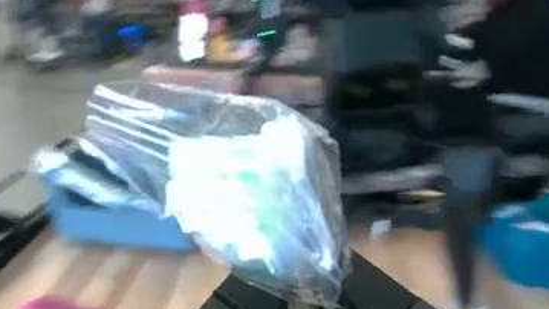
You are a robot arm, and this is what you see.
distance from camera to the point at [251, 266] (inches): 3.1
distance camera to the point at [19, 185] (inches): 115.7
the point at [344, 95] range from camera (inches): 10.6
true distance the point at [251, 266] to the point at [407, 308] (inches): 1.0
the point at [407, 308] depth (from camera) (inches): 2.8
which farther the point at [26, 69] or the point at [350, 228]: point at [26, 69]
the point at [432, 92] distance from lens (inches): 10.5
